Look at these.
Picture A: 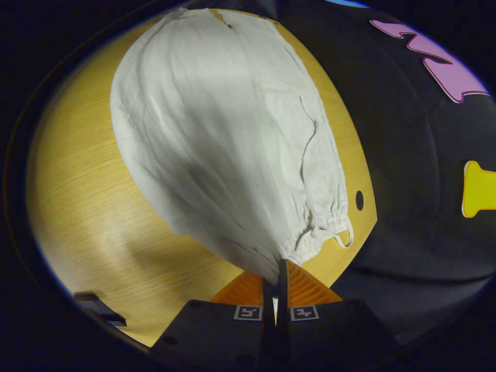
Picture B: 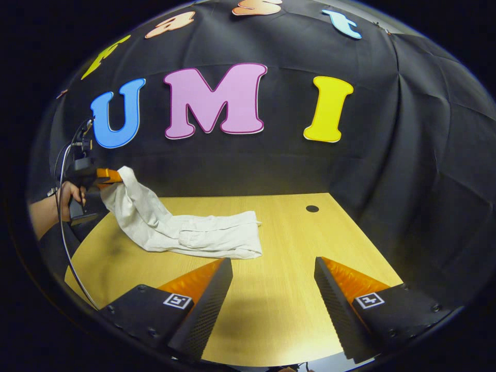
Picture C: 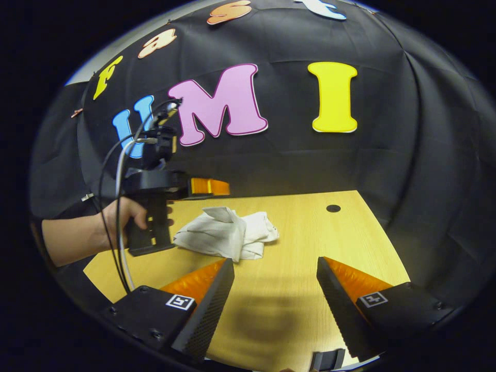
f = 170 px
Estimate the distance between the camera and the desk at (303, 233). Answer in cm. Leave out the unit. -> 47.0
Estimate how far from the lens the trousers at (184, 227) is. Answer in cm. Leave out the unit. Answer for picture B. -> 52.8
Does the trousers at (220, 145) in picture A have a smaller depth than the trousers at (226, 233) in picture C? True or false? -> true
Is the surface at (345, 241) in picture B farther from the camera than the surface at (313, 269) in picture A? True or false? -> true
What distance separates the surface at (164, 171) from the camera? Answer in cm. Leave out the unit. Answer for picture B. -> 66.2
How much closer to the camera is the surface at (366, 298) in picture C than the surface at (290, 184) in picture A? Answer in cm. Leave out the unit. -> 15.6
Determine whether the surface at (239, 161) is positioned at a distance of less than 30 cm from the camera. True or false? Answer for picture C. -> false
